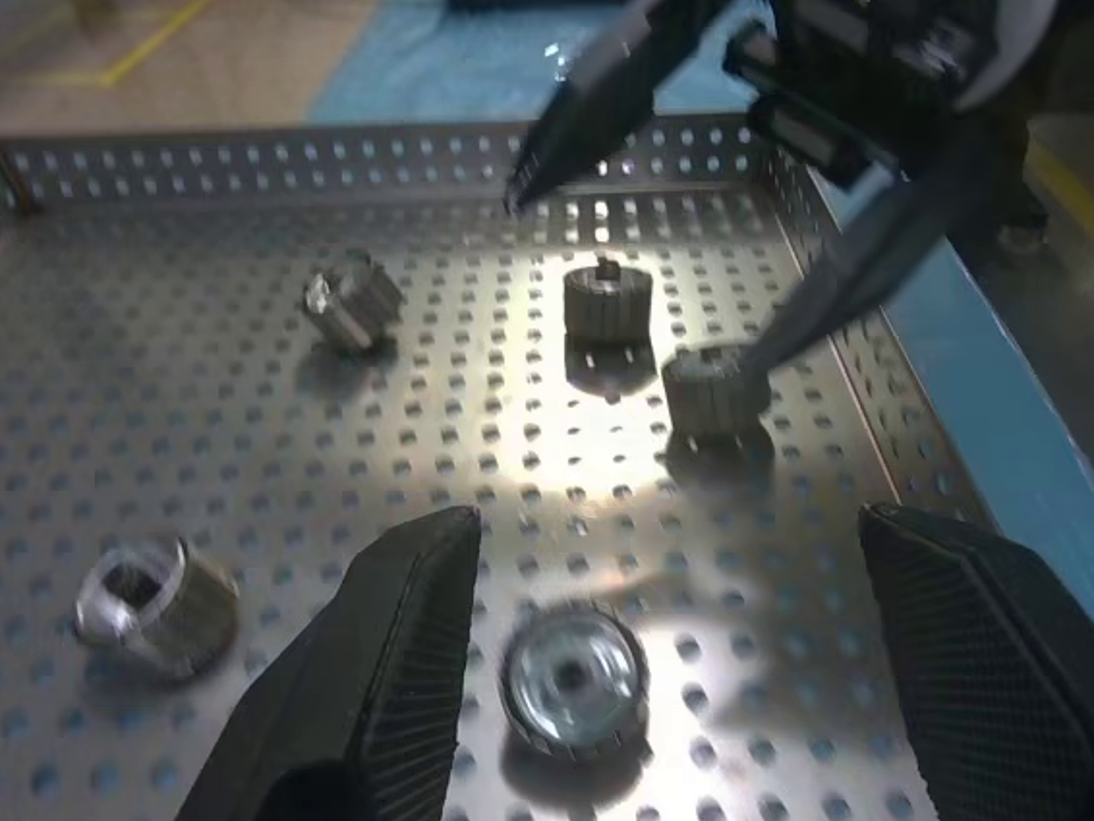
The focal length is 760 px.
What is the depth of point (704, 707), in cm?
19.0
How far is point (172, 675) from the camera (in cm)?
20.1
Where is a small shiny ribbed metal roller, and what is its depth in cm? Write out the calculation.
Position in the image: (609, 294)
Endpoints: (565, 300), (650, 300)
Size in pixels = 650 - 565 = 85 px
Actual size ≈ 3.3 cm
Depth = focal length × actual size / size in pixels = 760 × 3.3 / 85 = 29.5 cm
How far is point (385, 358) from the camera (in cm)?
30.0
